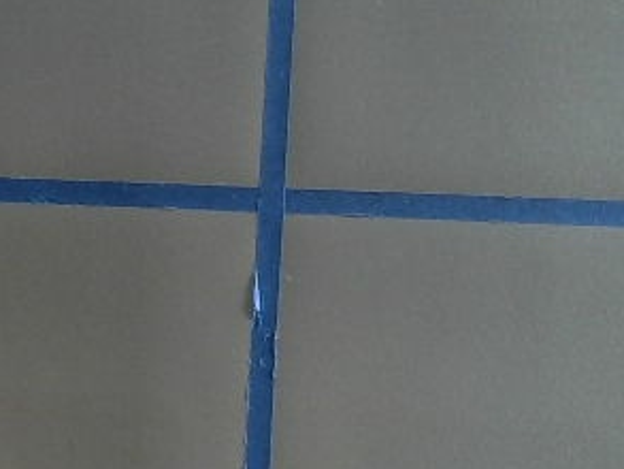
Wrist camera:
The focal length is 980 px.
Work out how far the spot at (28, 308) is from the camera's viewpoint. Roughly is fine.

about 0.39 meters

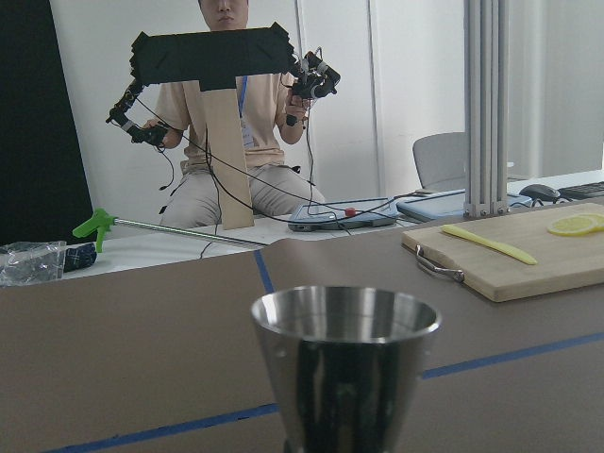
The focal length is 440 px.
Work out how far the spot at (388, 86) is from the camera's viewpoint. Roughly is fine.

about 2.64 meters

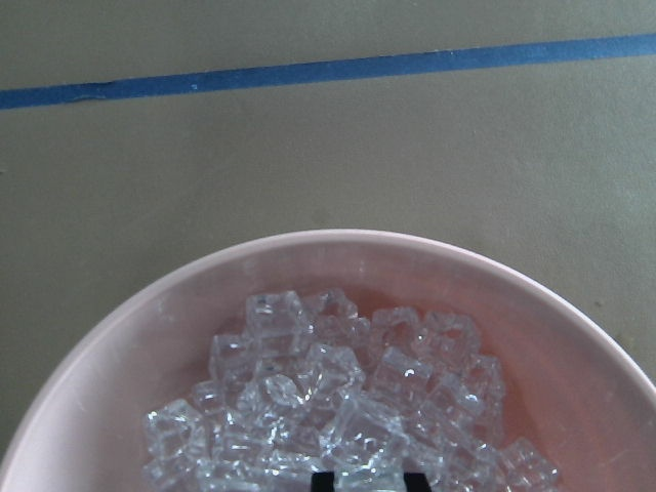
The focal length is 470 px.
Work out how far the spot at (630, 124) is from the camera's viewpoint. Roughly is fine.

about 0.23 meters

